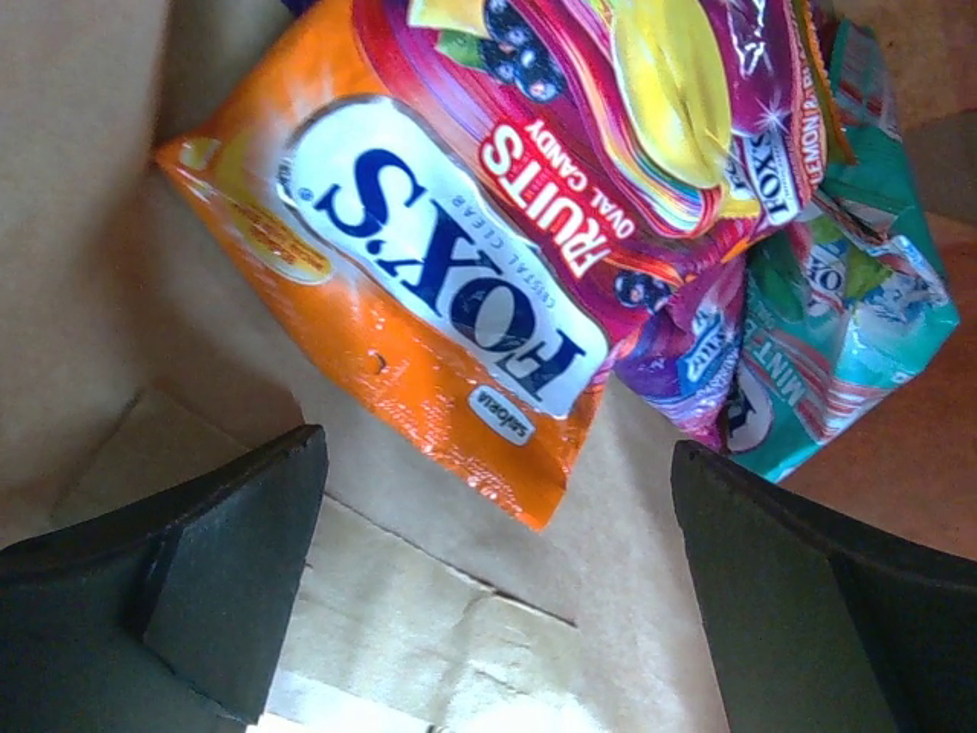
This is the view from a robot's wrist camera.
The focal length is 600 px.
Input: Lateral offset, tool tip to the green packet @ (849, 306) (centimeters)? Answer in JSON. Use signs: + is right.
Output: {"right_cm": 11.2}
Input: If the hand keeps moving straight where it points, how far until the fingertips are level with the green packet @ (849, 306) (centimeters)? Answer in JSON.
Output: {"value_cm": 5.9}
